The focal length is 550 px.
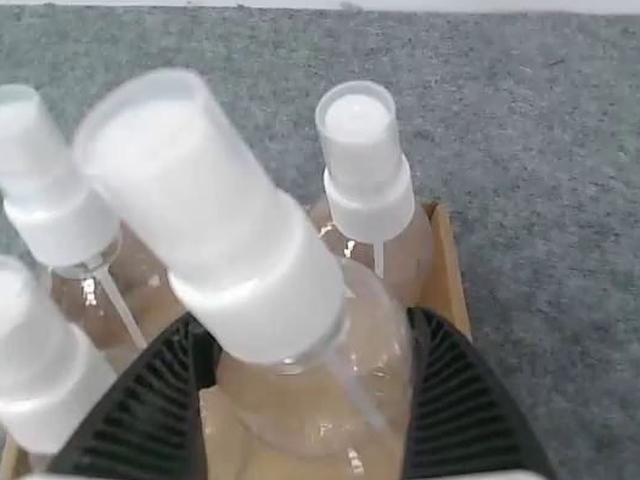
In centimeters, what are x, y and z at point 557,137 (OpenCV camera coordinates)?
(14.3, -6.1, 33.0)

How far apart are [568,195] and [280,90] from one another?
0.194 m

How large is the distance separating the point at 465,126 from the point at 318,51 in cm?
11.8

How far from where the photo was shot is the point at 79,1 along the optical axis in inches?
16.54

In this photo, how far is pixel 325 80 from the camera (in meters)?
0.372

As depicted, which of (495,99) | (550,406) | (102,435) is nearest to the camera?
(102,435)

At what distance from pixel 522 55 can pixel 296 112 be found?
15.4 centimetres

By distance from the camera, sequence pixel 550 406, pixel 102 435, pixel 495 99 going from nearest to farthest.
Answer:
pixel 102 435, pixel 550 406, pixel 495 99

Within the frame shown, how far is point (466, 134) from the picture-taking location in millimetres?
340

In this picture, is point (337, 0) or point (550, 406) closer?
point (550, 406)

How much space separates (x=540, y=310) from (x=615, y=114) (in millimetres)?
144

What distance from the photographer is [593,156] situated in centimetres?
32.1

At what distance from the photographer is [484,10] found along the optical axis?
38.6 cm

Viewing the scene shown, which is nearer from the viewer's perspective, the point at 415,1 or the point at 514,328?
the point at 514,328

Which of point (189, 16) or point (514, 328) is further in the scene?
point (189, 16)

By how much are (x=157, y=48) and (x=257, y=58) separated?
0.076m

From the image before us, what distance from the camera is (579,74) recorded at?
35.1cm

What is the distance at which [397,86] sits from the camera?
1.183ft

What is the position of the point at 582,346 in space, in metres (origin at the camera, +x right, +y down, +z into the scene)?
(0.125, 0.051, 0.266)

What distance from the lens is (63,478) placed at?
0.256 feet

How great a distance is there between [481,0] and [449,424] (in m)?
0.361

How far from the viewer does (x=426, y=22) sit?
1.252 ft

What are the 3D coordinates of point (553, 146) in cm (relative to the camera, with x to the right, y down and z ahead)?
(13.9, -5.6, 32.7)
